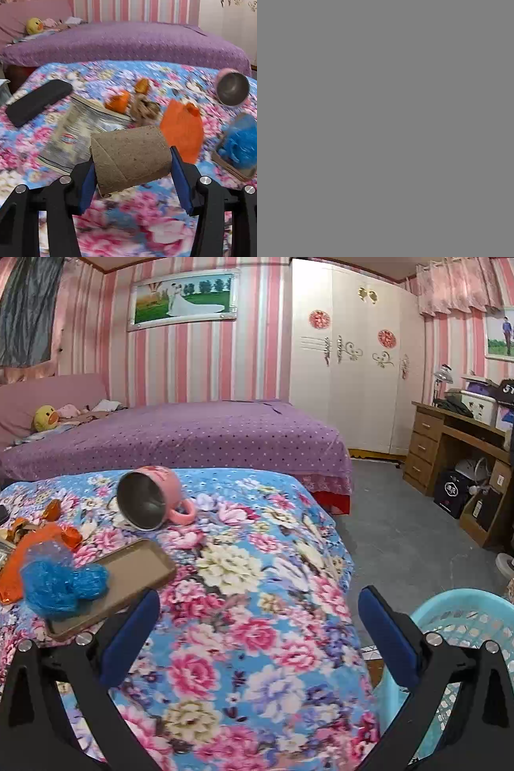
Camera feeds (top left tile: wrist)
farther from camera (the brown cardboard tube at (131,156) vs the flowery blue bedspread at (125,227))	flowery blue bedspread
the brown cardboard tube at (131,156) ↔ the spot at pixel (57,98) distance (m)	0.250
larger camera distance the spot at pixel (57,98) or the spot at pixel (0,95)	spot at pixel (0,95)
camera-to-spot at pixel (98,10) distance (m)	2.218
the spot at pixel (227,108) distance from viewpoint (m)	0.272
far object the spot at pixel (106,72) vs the spot at pixel (120,222)	spot at pixel (106,72)
the spot at pixel (211,24) depth from viewpoint (m)	1.674
